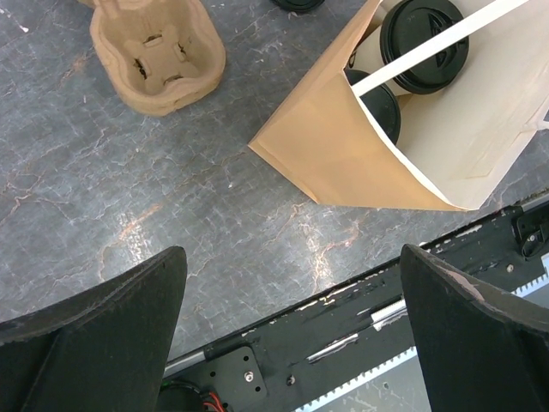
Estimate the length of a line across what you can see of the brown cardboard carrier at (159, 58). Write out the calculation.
Real size: about 11.0 cm
Opposite edges: (99, 58), (226, 58)
Size in the image = 226 - 99 = 127 px
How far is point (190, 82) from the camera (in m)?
0.34
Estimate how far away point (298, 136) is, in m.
0.28
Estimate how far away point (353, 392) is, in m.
0.47
